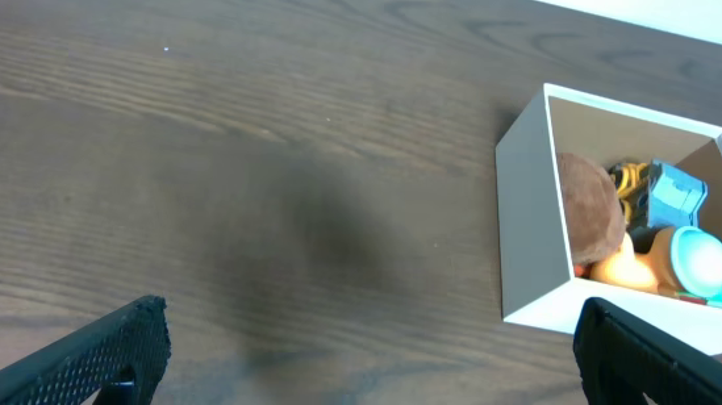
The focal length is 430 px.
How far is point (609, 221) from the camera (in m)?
0.339
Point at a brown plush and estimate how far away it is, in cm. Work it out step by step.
Pixel: (595, 220)
Edges: (585, 158), (601, 259)
Size in the image = sqrt((601 - 585)**2 + (259 - 158)**2) = 102 px
Actual size ~ 8.4 cm
Depth = focal length * actual size / size in the image = 430 * 8.4 / 102 = 35.4 cm
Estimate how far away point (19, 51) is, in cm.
41.3
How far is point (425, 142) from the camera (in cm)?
45.0
